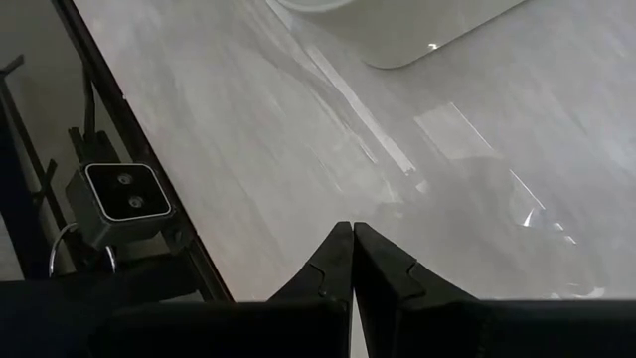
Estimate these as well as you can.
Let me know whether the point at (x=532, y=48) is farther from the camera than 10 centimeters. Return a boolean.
True

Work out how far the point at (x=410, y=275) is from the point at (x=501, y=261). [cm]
~10.2 centimeters.

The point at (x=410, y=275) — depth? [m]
~0.068 meters.

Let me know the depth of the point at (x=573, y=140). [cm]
~13.7 centimeters.

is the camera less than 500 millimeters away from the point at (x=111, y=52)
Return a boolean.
True

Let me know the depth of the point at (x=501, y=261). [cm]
~14.7 centimeters.

